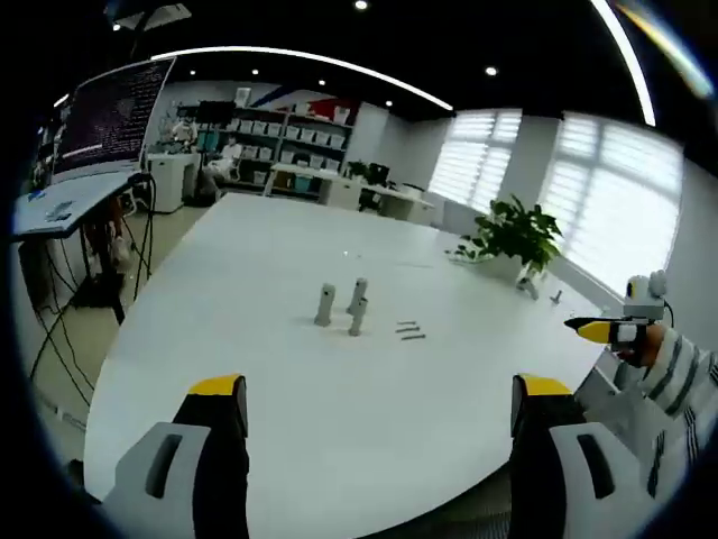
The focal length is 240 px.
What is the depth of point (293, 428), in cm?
17.8
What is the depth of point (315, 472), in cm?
14.6
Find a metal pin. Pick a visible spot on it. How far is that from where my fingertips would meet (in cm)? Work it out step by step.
Where the fingertips would meet: pixel (382, 385), depth: about 11.6 cm
Metal pin: pixel (322, 319), depth: about 31.3 cm
Forward = object depth - fingertip depth = 31.3 - 11.6 = 19.7 cm
Right of the fingertips: about -7.5 cm
Down from the fingertips: about 0.2 cm
Distance = sqrt(forward^2 + right^2 + down^2) = sqrt(19.7^2 + (-7.5)^2 + 0.2^2) = 21.1 cm
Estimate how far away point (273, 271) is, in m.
0.393
